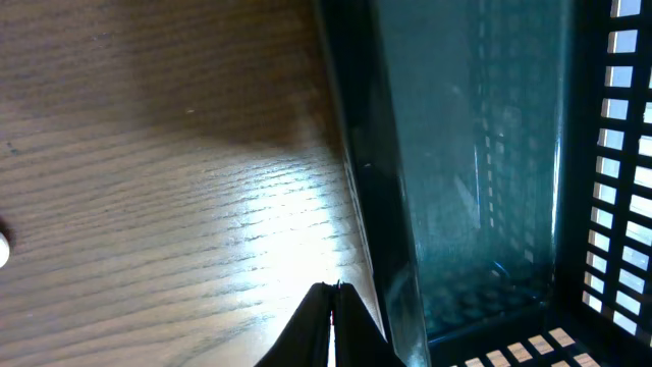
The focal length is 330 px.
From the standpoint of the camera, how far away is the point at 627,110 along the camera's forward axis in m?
0.135

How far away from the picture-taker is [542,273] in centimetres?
17.8

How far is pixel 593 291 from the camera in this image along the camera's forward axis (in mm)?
167

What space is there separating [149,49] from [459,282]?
0.561 feet

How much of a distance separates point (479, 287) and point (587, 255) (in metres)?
0.055

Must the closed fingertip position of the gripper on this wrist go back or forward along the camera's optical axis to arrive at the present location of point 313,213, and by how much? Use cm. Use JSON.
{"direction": "forward", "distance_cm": 5.1}

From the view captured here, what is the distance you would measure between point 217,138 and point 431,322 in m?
0.140

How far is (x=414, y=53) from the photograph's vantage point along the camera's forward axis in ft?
0.423

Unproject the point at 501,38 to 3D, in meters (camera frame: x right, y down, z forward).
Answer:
(0.070, -0.059, 0.133)

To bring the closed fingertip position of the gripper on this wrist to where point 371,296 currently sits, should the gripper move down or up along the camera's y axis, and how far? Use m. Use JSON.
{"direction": "down", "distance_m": 0.023}

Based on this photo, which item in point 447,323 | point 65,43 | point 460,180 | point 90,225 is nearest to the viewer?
point 65,43

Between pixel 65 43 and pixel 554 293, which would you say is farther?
pixel 554 293

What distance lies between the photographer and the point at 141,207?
131 mm

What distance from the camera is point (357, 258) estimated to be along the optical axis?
15.9 cm

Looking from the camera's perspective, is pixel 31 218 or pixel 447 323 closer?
pixel 31 218

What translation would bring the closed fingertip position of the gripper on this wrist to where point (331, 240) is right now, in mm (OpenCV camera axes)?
(2, -8, 57)

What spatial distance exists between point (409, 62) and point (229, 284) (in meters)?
0.123

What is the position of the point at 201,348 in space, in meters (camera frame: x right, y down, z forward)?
(-0.062, 0.079, 0.159)

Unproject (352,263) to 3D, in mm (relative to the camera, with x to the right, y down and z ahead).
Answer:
(12, 38, 159)

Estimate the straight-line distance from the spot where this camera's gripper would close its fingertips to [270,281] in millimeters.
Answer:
65

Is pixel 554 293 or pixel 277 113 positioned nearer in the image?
pixel 277 113

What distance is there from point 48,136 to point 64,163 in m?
0.011

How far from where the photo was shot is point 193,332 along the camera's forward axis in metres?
0.155

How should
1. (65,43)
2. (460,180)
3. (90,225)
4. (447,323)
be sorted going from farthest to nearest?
(447,323) → (460,180) → (90,225) → (65,43)

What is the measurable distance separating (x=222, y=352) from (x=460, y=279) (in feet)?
0.409

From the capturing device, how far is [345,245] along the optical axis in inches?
6.10

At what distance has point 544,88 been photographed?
5.68 inches
